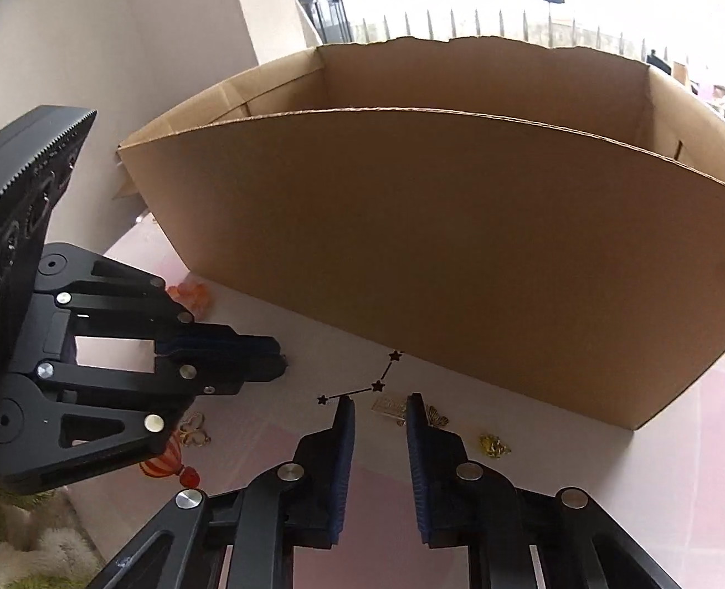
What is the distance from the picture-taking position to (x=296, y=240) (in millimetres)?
126

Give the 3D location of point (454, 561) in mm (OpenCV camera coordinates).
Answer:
(31, 94, 90)

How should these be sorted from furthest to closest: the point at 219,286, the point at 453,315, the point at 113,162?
1. the point at 113,162
2. the point at 219,286
3. the point at 453,315

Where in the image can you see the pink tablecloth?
(652, 514)

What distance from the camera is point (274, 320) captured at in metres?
0.18

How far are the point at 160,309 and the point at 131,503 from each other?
0.344 ft

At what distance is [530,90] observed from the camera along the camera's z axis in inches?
8.04

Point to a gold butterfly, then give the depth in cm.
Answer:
(437, 416), 13.0 cm

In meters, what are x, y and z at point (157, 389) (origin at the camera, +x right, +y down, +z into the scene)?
(-0.074, 0.032, 0.103)

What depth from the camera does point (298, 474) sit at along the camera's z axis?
0.08 metres

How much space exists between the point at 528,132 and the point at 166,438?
132 mm

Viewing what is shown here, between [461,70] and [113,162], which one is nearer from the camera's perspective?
[461,70]

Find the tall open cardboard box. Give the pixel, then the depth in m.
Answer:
(458, 270), 0.095 m

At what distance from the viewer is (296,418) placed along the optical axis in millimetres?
143

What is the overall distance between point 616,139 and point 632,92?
0.04m

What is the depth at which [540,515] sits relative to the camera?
0.06m

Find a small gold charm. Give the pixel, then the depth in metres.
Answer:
(494, 445), 0.116 metres

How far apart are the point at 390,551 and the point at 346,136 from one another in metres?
0.13

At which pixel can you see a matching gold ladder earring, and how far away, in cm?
(389,406), 13.8 cm

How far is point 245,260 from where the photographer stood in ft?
0.54

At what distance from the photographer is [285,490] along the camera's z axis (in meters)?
0.07

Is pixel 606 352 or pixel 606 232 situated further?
pixel 606 352
